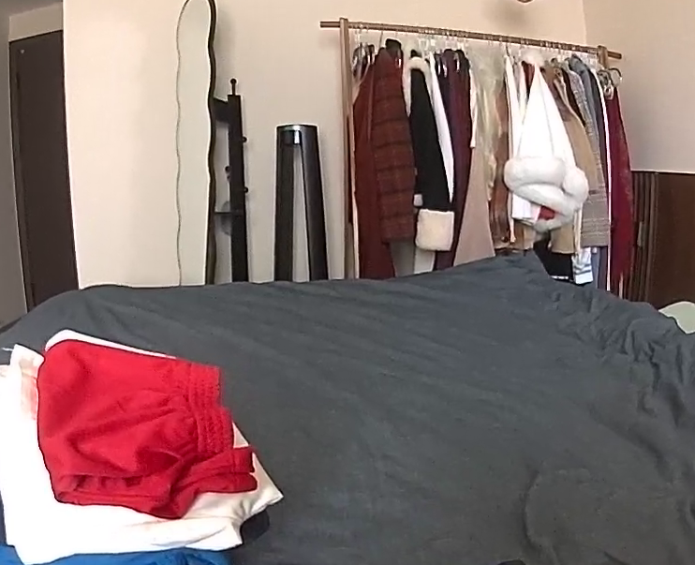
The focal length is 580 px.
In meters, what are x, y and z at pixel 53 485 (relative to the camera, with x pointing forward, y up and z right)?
(0.320, -0.127, -0.188)

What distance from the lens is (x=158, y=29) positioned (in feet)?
6.492

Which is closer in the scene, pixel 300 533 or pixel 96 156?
pixel 300 533

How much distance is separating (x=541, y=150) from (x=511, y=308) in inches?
22.19

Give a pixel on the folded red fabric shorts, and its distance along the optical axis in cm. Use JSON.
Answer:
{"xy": [141, 440], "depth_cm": 35.9}

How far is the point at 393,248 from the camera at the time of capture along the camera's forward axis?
188.6 cm

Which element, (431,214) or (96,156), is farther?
(96,156)

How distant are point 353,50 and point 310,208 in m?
0.586

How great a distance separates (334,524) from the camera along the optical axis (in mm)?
512

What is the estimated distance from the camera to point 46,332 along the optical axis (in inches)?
46.90

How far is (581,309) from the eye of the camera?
1.351m

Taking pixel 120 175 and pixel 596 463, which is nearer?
pixel 596 463

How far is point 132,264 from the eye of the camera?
2.097 meters

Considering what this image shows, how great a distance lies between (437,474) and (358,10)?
183.3cm

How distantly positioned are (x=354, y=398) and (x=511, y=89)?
1.297m

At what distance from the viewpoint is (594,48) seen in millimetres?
1957

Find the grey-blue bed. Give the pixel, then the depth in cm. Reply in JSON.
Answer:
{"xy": [436, 478], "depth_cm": 60.7}

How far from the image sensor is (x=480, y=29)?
207.1 centimetres

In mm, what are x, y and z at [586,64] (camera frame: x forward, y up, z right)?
(1823, 796, 858)
